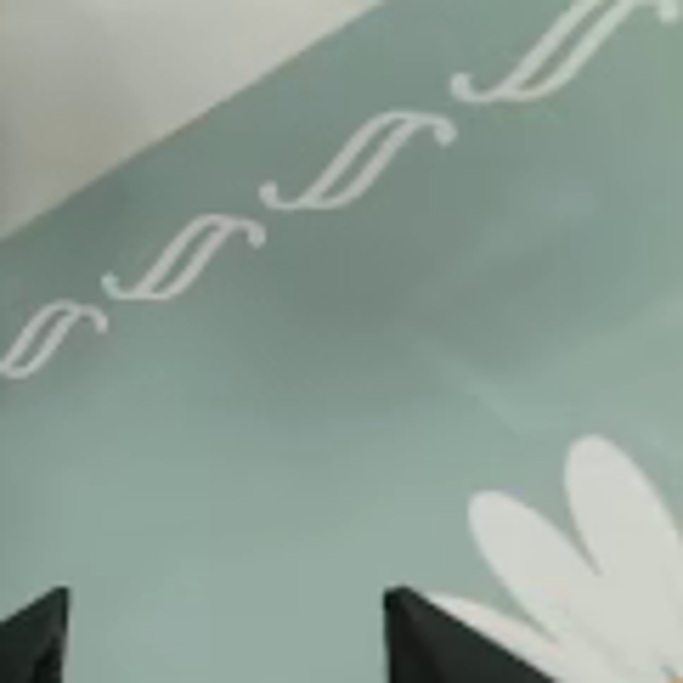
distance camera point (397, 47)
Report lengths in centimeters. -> ~21 centimeters
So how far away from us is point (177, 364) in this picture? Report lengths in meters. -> ~0.24 meters
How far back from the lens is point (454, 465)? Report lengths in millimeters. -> ~226 millimeters
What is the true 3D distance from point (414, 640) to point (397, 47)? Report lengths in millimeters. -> ~93 millimeters
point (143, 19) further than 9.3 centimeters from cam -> Yes
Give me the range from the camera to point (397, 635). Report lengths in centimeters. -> ~18 centimeters
